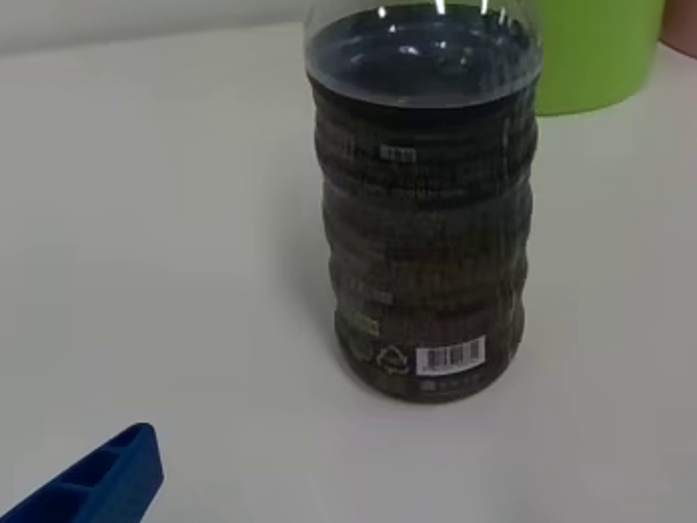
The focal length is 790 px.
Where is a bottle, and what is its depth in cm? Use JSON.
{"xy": [423, 79], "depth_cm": 20.2}
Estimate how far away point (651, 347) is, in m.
0.295
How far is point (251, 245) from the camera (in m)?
0.347
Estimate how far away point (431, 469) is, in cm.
25.0
